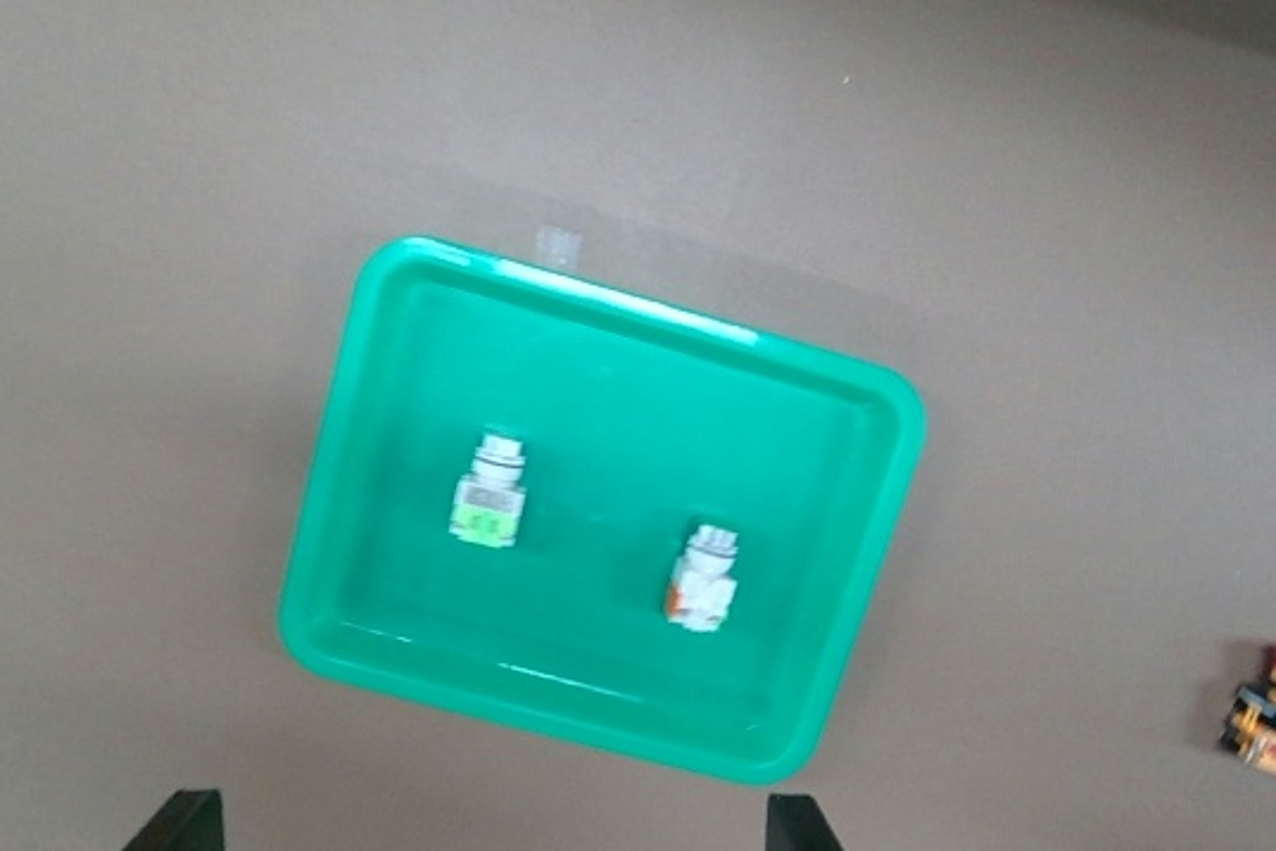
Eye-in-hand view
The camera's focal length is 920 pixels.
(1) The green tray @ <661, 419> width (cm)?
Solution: 33.1cm.
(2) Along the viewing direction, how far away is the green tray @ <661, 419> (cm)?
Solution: 54.9cm.
